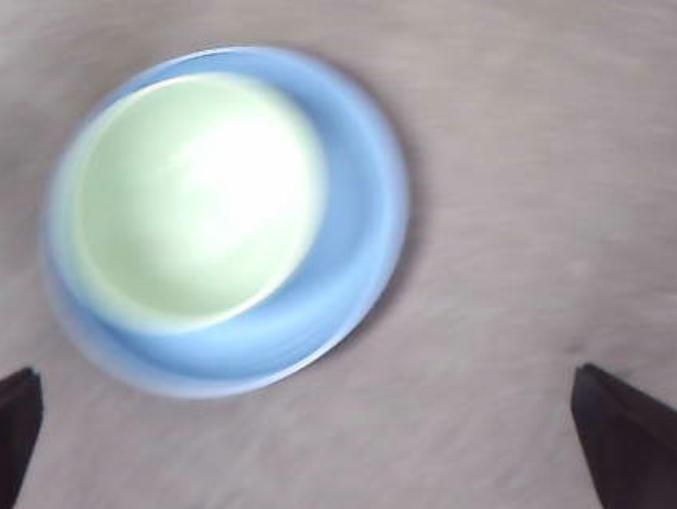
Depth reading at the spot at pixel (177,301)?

36.7 centimetres

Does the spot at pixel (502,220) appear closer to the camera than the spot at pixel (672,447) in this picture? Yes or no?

no

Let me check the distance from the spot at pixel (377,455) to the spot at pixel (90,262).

17.9 centimetres

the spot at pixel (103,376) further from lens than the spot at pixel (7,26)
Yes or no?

no

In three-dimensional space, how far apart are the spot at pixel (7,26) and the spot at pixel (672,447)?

50.0 centimetres

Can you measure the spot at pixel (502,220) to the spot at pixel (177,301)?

17.5 centimetres

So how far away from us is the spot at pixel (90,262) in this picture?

38.0 centimetres

